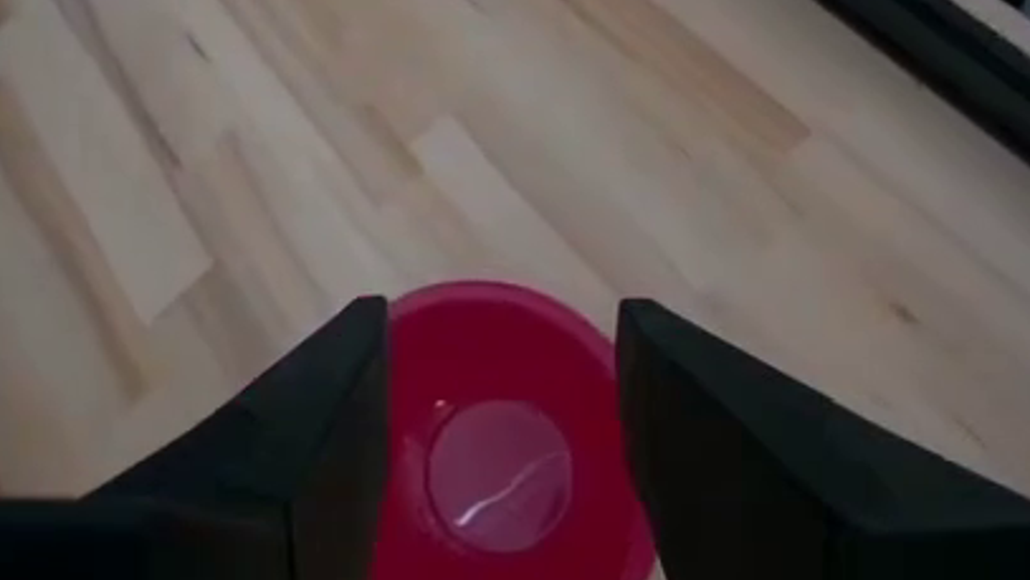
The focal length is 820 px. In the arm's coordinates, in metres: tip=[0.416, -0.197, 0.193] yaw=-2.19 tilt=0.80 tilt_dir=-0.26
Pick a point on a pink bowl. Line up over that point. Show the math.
Pink bowl: pixel (494, 467)
Going straight down, the gripper lands at: (648, 443)
Error right in the image ≈ -0.052 m
Error up in the image ≈ -0.008 m
Image right, in the arm's axes = (cos(yaw), sin(yaw)) = (cos(-2.19), sin(-2.19)) = (-0.580, -0.814)
Image up, in the arm's axes = (-sin(yaw), cos(yaw)) = (0.814, -0.580)
Move = error right · image right + error up · image up = -0.052 · (-0.580, -0.814) + (-0.008) · (0.814, -0.580) = (0.024, 0.047) m
New position = tip + move = (0.416, -0.197) + (0.024, 0.047) = (0.440, -0.150) m
Distance to move = √(0.024² + 0.047²) = 0.053 m
Already lined up (within 0.02 m)? 0.053 ≥ 0.02, so no
